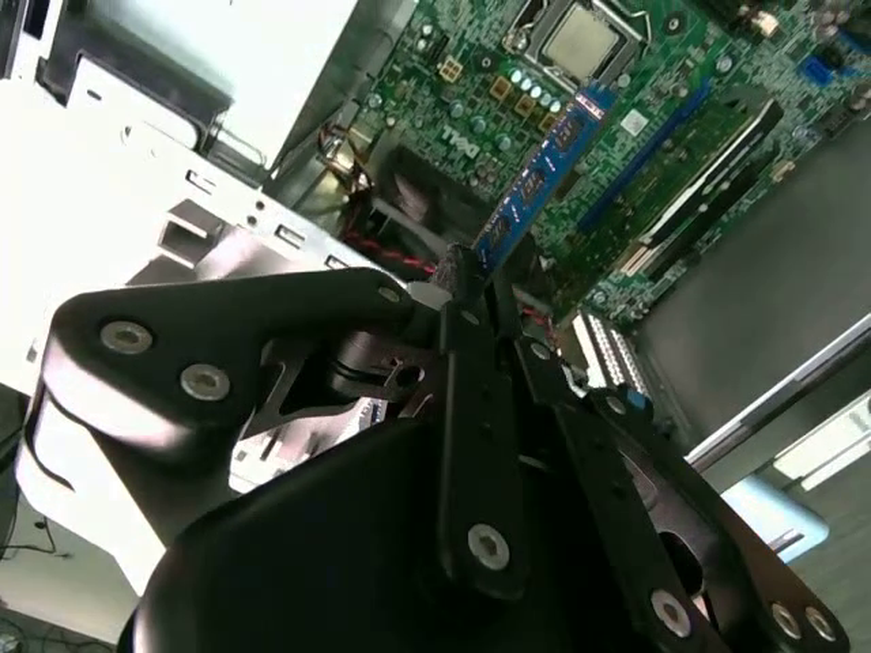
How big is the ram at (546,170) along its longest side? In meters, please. 0.056
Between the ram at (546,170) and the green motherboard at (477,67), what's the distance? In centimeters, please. 20.1
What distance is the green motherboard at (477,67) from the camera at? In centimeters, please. 31.6
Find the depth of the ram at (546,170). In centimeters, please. 14.7
